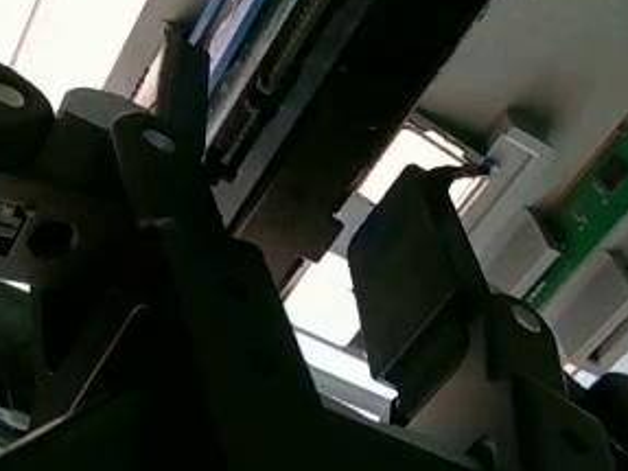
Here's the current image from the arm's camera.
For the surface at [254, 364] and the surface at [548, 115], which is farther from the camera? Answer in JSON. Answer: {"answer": "surface at [548, 115]"}
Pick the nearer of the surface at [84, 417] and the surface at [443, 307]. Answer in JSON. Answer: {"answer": "surface at [84, 417]"}
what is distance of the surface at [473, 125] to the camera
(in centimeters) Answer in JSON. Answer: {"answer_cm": 28.8}
